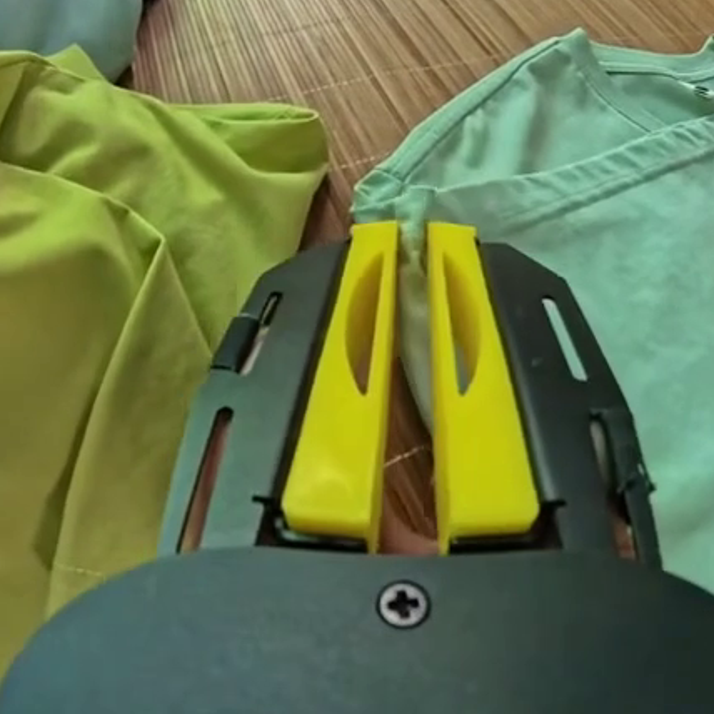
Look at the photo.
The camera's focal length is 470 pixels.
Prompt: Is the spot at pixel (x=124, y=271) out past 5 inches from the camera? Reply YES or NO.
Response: YES

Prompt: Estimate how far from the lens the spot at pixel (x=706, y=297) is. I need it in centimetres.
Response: 24.6 centimetres

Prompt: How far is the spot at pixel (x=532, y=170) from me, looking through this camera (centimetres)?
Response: 26.2 centimetres

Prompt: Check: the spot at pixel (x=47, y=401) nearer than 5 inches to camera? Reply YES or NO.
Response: NO

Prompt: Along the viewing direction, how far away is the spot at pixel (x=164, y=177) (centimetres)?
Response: 19.9 centimetres

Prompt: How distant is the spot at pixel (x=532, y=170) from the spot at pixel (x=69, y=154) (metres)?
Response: 0.260 metres

